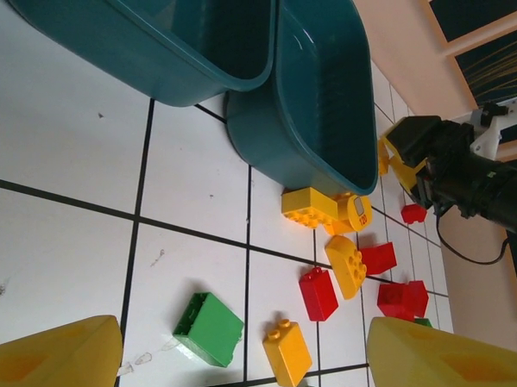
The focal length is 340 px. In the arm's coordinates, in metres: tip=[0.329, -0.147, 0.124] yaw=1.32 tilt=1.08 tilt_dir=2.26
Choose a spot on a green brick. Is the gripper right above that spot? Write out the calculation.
Green brick: at (209, 327)
Spot straight below the gripper: (70, 329)
Error right in the image ≈ 0.078 m
Error up in the image ≈ 0.000 m
Image right, in the arm's axes = (cos(yaw), sin(yaw)) = (cos(1.32), sin(1.32)) = (0.248, 0.969)
Image up, in the arm's axes = (-sin(yaw), cos(yaw)) = (-0.969, 0.248)
Move = error right · image right + error up · image up = 0.078 · (0.248, 0.969) + 0.000 · (-0.969, 0.248) = (0.019, 0.076) m
Goal = tip + move = (0.329, -0.147) + (0.019, 0.076) = (0.348, -0.071) m
Length of the move = √(0.019² + 0.076²) = 0.078 m
Lined up (within 0.02 m)? 0.078 ≥ 0.02, so no
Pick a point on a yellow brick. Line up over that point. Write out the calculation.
Yellow brick: at (286, 352)
Spot straight below the gripper: (70, 329)
Error right in the image ≈ 0.157 m
Error up in the image ≈ -0.017 m
Image right, in the arm's axes = (cos(yaw), sin(yaw)) = (cos(1.32), sin(1.32)) = (0.248, 0.969)
Image up, in the arm's axes = (-sin(yaw), cos(yaw)) = (-0.969, 0.248)
Move = error right · image right + error up · image up = 0.157 · (0.248, 0.969) + (-0.017) · (-0.969, 0.248) = (0.055, 0.148) m
Goal = tip + move = (0.329, -0.147) + (0.055, 0.148) = (0.384, 0.001) m
Length of the move = √(0.055² + 0.148²) = 0.158 m
Lined up before moving (within 0.02 m)? 0.158 ≥ 0.02, so no
